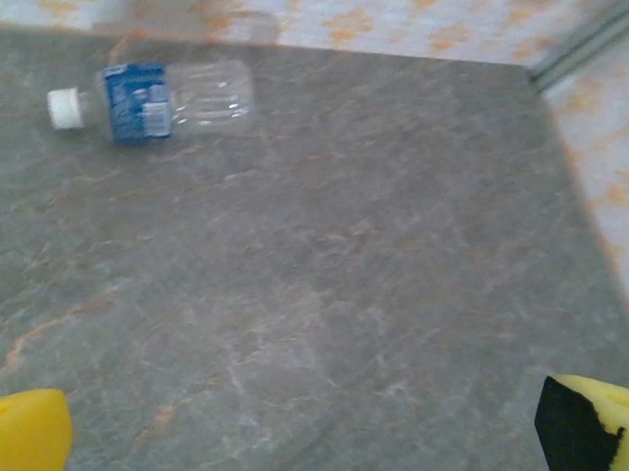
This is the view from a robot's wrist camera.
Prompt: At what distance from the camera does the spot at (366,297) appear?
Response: 45.8 cm.

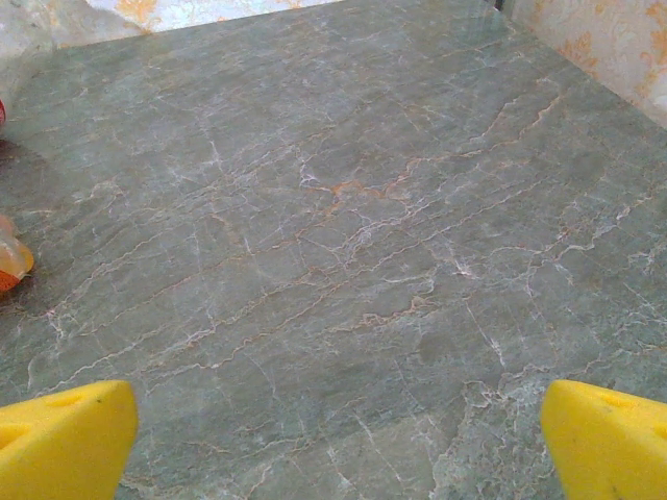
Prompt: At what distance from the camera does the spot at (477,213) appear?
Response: 21.3 cm.

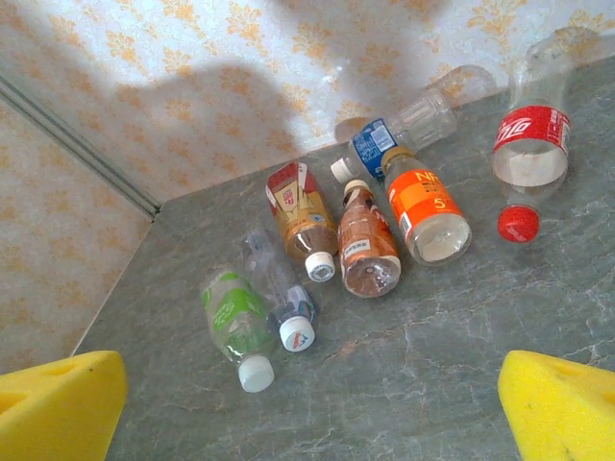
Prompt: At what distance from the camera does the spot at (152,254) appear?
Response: 72.5 cm.

